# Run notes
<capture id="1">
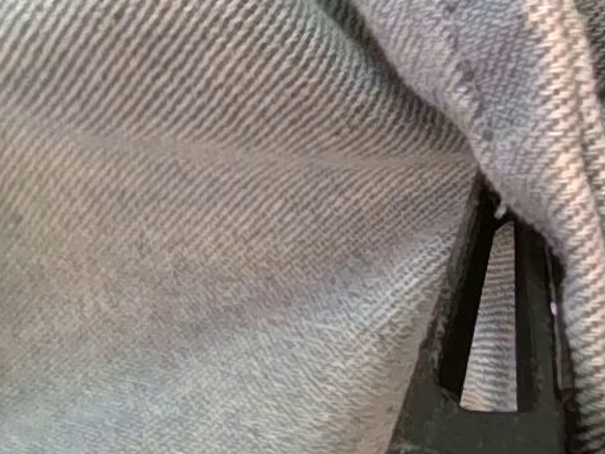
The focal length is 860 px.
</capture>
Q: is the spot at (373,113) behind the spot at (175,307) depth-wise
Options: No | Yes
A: No
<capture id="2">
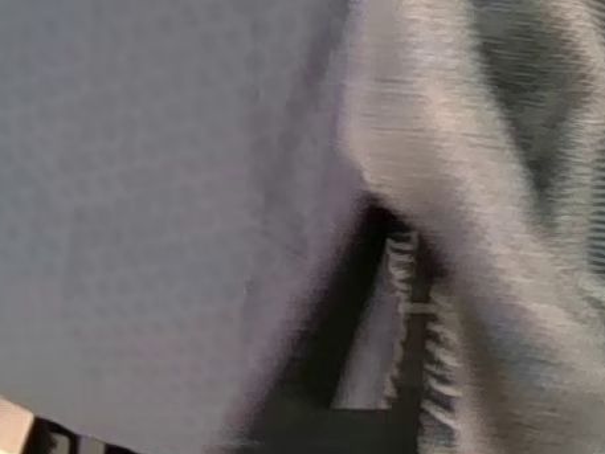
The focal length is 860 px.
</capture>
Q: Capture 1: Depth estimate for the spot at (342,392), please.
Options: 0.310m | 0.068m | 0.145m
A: 0.145m
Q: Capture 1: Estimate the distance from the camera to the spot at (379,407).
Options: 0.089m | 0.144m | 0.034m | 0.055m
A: 0.144m
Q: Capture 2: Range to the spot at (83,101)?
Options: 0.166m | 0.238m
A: 0.238m
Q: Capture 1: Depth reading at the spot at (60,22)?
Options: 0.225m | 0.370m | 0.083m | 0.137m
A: 0.137m
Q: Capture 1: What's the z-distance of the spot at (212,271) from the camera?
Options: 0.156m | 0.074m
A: 0.156m
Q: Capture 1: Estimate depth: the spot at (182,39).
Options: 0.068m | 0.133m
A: 0.133m
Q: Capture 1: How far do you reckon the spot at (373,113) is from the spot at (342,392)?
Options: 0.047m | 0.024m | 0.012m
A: 0.047m
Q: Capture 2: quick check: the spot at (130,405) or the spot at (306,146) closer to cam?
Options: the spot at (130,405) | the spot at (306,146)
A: the spot at (306,146)
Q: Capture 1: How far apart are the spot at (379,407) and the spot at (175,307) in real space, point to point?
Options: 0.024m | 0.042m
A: 0.042m
